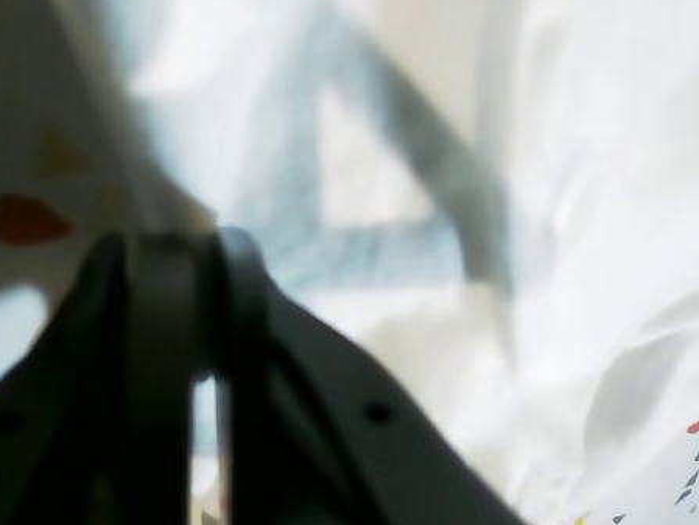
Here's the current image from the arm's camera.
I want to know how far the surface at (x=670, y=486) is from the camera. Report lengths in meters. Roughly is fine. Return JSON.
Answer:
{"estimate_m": 0.32}
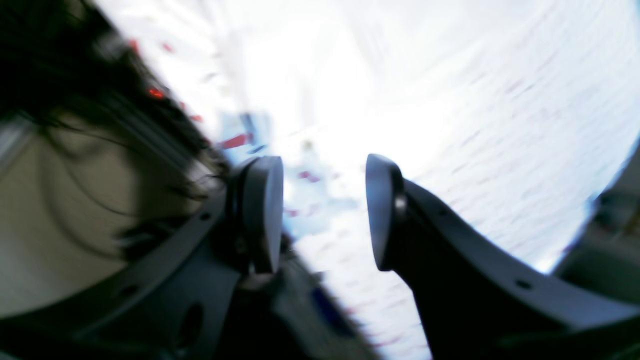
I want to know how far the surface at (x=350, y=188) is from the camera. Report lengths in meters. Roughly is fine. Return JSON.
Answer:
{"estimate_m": 0.27}
